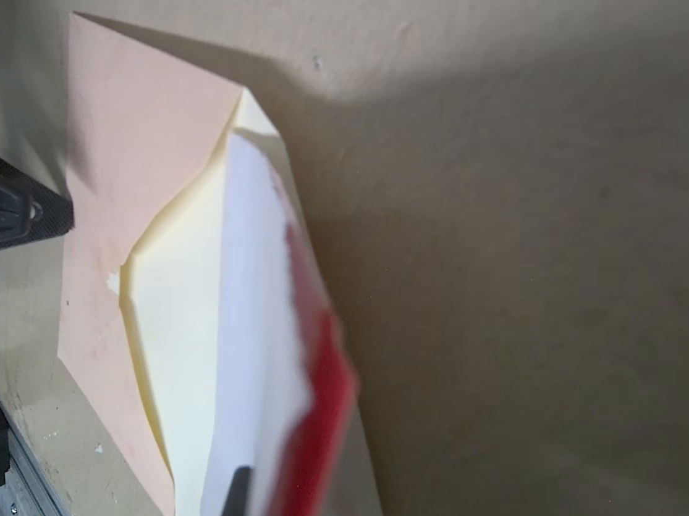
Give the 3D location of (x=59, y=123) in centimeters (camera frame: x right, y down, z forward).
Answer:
(-12.2, -5.5, 15.8)

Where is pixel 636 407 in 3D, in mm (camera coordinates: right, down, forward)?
(42, 21, 73)

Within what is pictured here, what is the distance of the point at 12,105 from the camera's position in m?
0.188

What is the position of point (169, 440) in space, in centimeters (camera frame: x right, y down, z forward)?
(-6.6, 6.4, 14.7)

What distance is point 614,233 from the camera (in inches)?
2.77

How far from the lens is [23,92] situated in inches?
6.92

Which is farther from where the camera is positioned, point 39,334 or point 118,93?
point 39,334

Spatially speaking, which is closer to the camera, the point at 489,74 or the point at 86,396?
the point at 489,74

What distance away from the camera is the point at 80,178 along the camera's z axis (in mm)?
155

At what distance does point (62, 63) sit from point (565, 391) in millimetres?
190

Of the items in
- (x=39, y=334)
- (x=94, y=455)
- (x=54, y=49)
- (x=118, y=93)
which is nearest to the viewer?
(x=118, y=93)

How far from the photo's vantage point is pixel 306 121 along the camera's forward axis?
0.092 metres

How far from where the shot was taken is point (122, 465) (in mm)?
180

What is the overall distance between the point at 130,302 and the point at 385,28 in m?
0.122

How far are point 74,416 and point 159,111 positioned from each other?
0.591 ft

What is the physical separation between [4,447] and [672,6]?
1.469 ft

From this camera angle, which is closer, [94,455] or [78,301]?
[78,301]

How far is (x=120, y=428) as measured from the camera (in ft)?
0.566

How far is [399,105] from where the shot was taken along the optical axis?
8.2 cm

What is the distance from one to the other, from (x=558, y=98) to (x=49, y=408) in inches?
11.46

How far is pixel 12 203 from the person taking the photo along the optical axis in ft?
0.415

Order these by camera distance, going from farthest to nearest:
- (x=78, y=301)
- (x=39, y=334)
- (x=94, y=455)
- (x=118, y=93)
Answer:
(x=39, y=334)
(x=94, y=455)
(x=78, y=301)
(x=118, y=93)

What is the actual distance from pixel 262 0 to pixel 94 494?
0.798 feet
